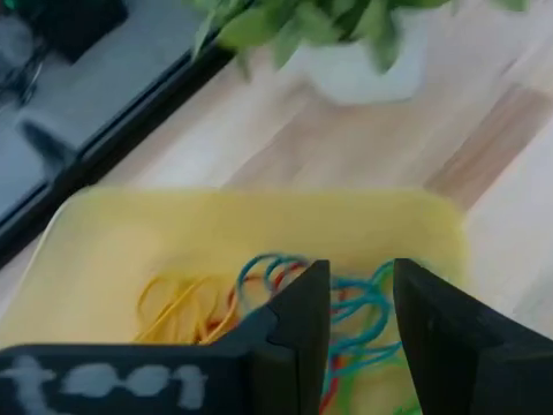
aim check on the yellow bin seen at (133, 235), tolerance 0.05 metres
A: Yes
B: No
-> B
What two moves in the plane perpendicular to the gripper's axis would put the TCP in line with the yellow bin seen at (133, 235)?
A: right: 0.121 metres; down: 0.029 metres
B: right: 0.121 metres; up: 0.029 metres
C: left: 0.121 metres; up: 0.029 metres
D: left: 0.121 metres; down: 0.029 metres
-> D
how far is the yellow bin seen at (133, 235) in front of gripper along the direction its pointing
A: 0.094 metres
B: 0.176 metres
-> A
